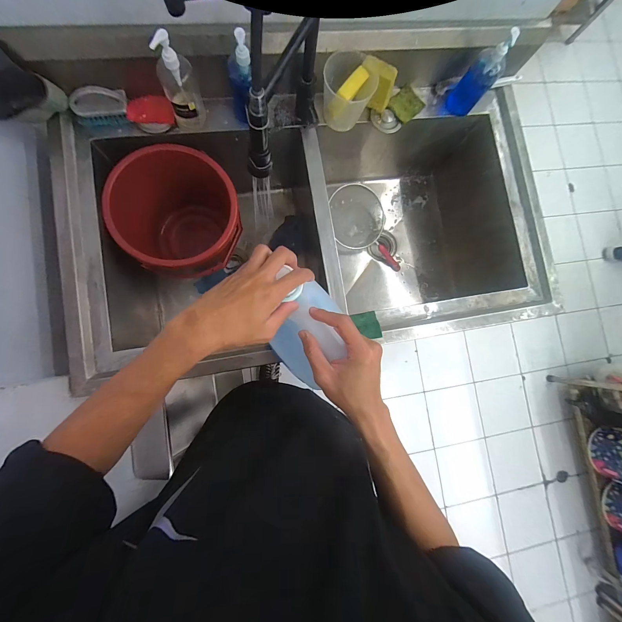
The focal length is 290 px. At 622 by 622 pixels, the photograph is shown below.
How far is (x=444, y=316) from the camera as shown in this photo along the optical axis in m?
0.737

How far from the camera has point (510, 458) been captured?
5.191 ft

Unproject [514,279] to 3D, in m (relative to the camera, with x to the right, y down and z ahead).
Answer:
(0.567, -0.089, 0.808)

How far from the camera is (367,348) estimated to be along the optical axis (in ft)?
1.083

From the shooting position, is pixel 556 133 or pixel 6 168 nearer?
pixel 6 168

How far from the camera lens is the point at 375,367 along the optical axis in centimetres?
34.5

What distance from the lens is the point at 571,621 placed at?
1.526 metres

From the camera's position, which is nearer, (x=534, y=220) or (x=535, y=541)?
(x=534, y=220)

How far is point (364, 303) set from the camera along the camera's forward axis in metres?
1.021

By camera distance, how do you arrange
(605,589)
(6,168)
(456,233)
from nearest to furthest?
(6,168) < (456,233) < (605,589)

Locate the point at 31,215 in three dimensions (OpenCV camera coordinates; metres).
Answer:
(-0.662, -0.226, 0.687)

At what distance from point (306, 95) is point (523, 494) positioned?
2110 millimetres

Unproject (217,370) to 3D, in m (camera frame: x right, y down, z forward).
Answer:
(-0.206, 0.132, 0.638)

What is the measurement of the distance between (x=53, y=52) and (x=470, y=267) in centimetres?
117.2

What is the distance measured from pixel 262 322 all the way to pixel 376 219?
83.6 cm

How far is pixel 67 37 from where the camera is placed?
1.824 feet

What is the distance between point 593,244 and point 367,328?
1983mm

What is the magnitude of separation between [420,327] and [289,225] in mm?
523

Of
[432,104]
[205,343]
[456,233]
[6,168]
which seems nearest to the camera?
[205,343]

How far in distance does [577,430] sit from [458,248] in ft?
4.368

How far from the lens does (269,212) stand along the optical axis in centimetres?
72.0

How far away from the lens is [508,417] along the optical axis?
1.605 meters

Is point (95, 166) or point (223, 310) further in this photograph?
point (95, 166)
